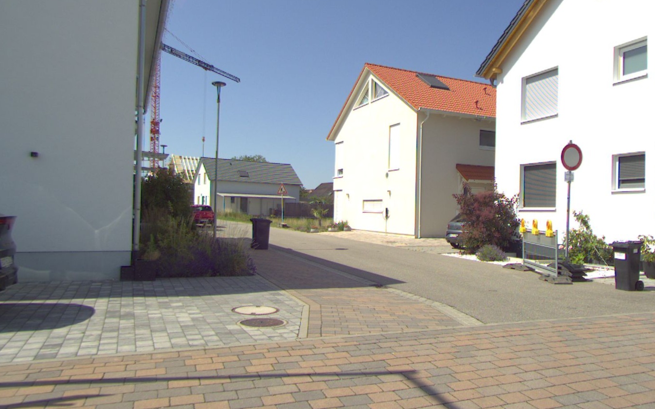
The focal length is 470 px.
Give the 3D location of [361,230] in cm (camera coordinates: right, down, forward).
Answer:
(176, 132, 2444)

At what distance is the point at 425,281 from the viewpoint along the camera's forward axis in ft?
31.5

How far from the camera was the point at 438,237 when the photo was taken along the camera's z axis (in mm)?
20593

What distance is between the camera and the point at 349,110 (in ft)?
92.9

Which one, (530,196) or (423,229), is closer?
(530,196)

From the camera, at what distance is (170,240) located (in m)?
10.8

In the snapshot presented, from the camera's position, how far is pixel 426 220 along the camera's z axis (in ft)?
72.6

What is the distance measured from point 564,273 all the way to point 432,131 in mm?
12918

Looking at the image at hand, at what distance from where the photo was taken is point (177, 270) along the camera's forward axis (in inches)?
377

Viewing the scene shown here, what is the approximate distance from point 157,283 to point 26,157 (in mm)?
3170

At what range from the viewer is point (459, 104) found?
2296cm

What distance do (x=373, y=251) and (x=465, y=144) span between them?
1046 cm

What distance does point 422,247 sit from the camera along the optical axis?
16.5 m

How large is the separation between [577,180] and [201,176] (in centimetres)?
5728

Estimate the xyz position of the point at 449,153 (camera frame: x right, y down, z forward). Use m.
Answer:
(5.90, -2.37, 22.63)

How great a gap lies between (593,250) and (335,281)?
7.84m

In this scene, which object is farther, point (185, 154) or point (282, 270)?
point (185, 154)

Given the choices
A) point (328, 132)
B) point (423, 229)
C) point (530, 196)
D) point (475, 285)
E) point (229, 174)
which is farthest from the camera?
point (229, 174)

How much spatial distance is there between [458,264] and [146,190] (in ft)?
33.5

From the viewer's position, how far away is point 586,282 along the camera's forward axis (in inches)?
371

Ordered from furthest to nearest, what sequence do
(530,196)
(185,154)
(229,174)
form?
(185,154) > (229,174) > (530,196)

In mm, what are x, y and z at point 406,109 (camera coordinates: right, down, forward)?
(3784, -4378, 22386)
